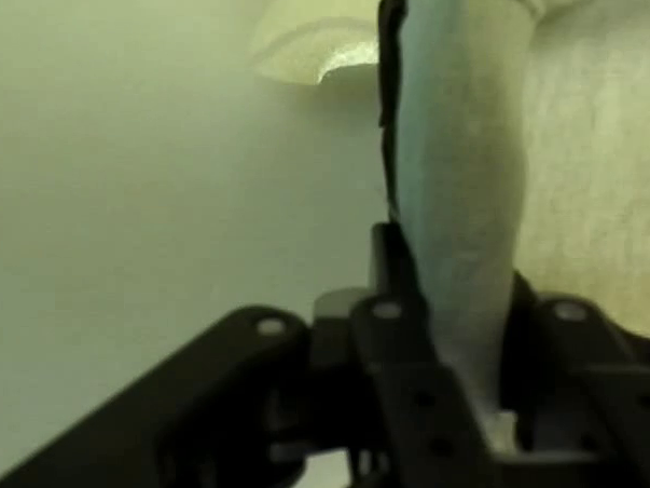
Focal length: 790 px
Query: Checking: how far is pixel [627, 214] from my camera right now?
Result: 21.1cm
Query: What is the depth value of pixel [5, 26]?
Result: 31.1cm
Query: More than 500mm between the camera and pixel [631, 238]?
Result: no
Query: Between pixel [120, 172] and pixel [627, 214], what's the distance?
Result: 19.9cm
